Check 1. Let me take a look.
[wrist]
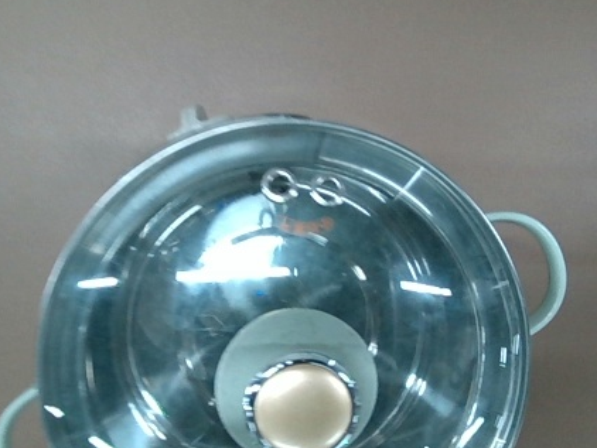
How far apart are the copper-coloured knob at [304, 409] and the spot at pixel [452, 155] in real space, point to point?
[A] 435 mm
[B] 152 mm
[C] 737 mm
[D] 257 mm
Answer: [D] 257 mm
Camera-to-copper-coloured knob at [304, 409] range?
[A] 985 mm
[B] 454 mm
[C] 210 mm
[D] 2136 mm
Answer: [C] 210 mm
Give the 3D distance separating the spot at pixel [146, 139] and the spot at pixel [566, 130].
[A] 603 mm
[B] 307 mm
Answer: [B] 307 mm
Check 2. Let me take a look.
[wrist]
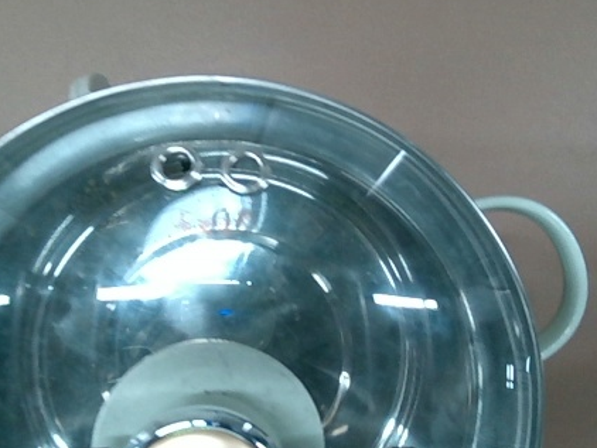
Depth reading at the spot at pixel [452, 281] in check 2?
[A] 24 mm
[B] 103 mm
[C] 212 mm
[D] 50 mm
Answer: [C] 212 mm
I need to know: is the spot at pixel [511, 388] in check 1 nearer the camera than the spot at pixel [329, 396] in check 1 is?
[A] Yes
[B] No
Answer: [B] No
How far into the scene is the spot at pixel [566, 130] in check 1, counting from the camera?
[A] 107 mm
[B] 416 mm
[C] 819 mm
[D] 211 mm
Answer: [B] 416 mm
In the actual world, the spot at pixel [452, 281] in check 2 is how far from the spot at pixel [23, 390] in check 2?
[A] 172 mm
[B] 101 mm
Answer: [A] 172 mm
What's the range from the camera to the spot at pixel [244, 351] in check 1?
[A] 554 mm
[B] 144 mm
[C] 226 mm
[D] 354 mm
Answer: [C] 226 mm
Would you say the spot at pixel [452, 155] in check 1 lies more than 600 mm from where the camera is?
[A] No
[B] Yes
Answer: [A] No
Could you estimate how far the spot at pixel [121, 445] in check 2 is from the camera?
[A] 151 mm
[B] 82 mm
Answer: [A] 151 mm
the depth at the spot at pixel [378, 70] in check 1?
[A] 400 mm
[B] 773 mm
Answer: [A] 400 mm
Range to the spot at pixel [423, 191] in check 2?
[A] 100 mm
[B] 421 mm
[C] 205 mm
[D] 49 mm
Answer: [C] 205 mm
